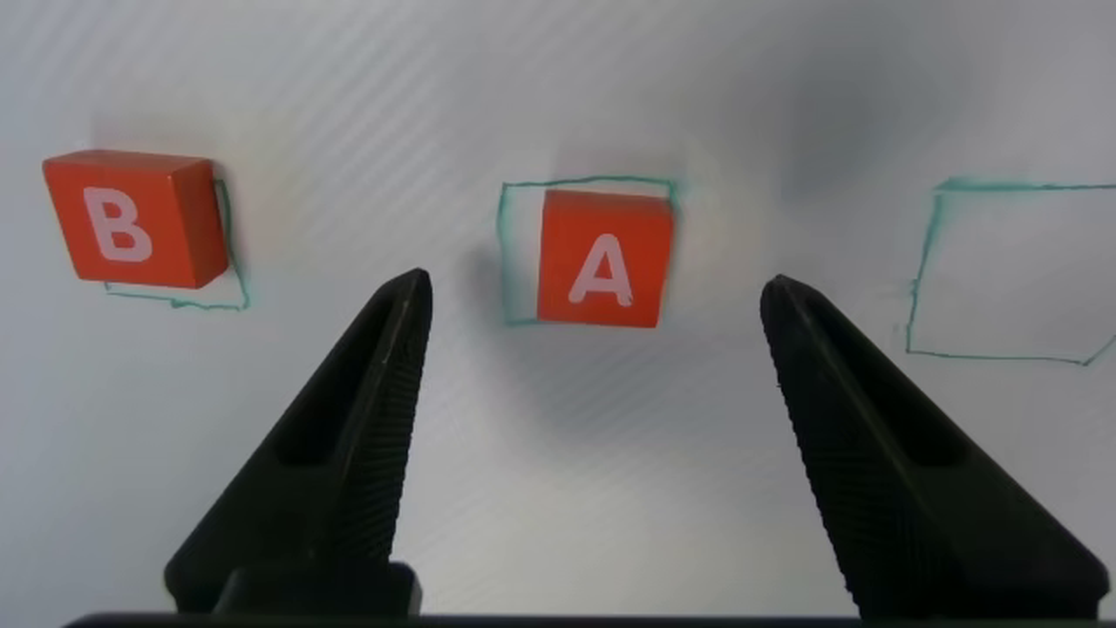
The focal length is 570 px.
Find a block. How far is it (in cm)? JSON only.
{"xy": [133, 199], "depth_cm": 12.8}
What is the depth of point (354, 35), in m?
0.125
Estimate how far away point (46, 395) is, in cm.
17.2
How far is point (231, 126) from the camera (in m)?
0.135
